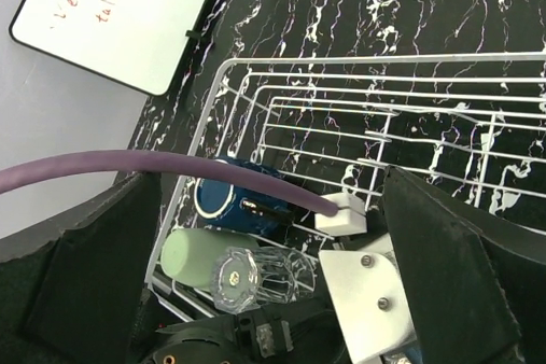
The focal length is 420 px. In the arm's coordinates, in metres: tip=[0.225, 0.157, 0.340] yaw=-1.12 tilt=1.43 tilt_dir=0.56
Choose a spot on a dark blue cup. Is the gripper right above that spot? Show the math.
Dark blue cup: at (228, 207)
Going straight down, the gripper lands at: (348, 212)
Error right in the picture ~ -0.237 m
Error up in the picture ~ 0.095 m
Picture right, in the arm's axes = (cos(yaw), sin(yaw)) = (cos(-1.12), sin(-1.12)) = (0.436, -0.900)
Picture up, in the arm's axes = (-sin(yaw), cos(yaw)) = (0.900, 0.436)
Move = error right * picture right + error up * picture up = -0.237 * (0.436, -0.900) + 0.095 * (0.900, 0.436) = (-0.018, 0.255) m
New position = tip + move = (0.225, 0.157) + (-0.018, 0.255) = (0.207, 0.412) m
Length of the move = sqrt((-0.018)**2 + 0.255**2) = 0.256 m
Lined up (within 0.02 m)? 0.256 >= 0.02, so no
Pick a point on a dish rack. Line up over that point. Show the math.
Dish rack: at (481, 124)
Going straight down, the gripper lands at: (348, 212)
Error right in the picture ~ 0.018 m
Error up in the picture ~ 0.155 m
Picture right, in the arm's axes = (cos(yaw), sin(yaw)) = (cos(-1.12), sin(-1.12)) = (0.436, -0.900)
Picture up, in the arm's axes = (-sin(yaw), cos(yaw)) = (0.900, 0.436)
Move = error right * picture right + error up * picture up = 0.018 * (0.436, -0.900) + 0.155 * (0.900, 0.436) = (0.147, 0.051) m
New position = tip + move = (0.225, 0.157) + (0.147, 0.051) = (0.372, 0.208) m
Length of the move = sqrt(0.147**2 + 0.051**2) = 0.156 m
Lined up before the move (within 0.02 m)? 0.156 >= 0.02, so no
